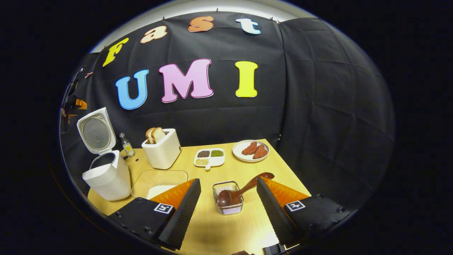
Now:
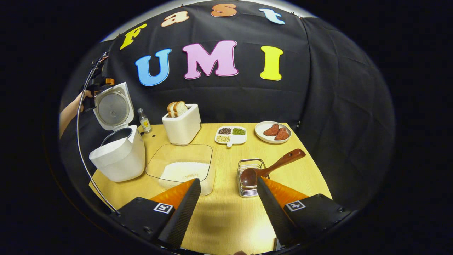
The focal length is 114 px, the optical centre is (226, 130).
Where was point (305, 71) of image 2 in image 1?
[281, 83]
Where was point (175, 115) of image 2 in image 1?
[154, 142]
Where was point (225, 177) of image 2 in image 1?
[205, 198]
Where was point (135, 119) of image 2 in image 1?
[117, 144]
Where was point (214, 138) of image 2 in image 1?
[193, 162]
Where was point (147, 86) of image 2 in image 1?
[127, 110]
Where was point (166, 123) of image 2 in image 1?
[146, 149]
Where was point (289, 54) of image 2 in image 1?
[264, 67]
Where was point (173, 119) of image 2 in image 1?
[151, 146]
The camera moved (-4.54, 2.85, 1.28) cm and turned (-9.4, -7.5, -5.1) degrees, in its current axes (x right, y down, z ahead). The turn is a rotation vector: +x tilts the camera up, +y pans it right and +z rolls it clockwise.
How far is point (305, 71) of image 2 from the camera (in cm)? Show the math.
Match in image 1: (281, 83)
Lens distortion: too large to triangulate
Depth ≈ 60.0 cm
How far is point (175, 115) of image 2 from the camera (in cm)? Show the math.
Match in image 1: (154, 142)
Lens distortion: too large to triangulate
Depth ≈ 48.4 cm
